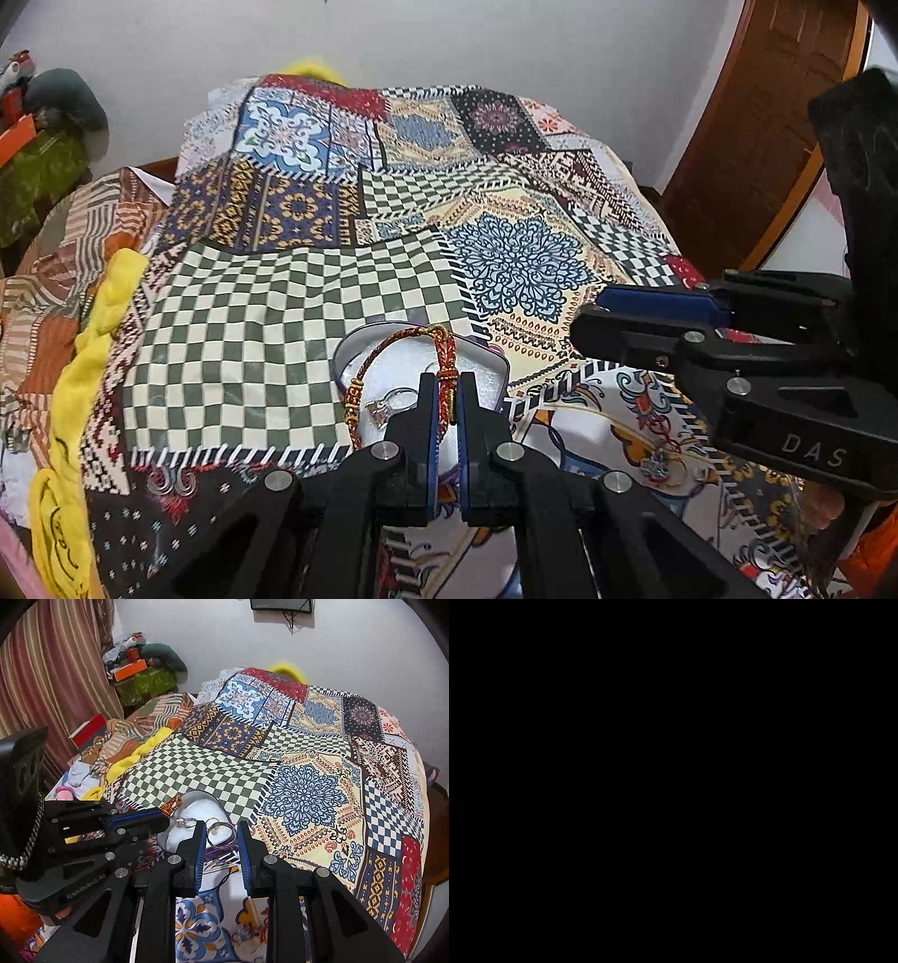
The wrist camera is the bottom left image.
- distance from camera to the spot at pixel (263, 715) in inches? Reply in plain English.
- Its depth is about 16.4 inches.
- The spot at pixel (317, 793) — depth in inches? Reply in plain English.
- Close to 9.0 inches.
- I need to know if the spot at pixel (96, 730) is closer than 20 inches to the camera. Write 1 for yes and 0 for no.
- 0
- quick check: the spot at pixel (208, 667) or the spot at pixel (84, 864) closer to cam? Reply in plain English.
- The spot at pixel (84, 864) is in front.
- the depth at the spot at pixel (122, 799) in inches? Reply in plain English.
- I'd say 11.8 inches.
